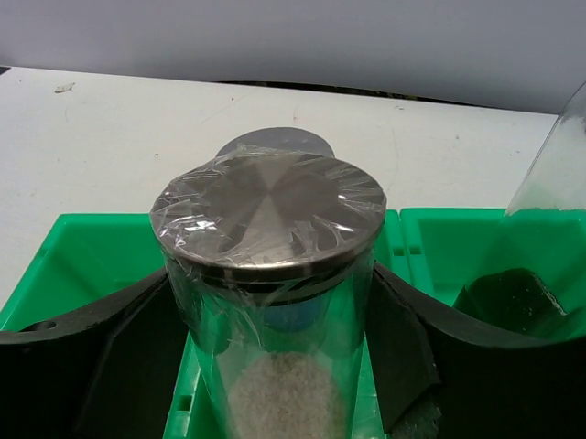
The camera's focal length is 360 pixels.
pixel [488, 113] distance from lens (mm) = 430
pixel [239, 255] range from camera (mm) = 82
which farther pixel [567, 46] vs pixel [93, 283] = pixel [567, 46]
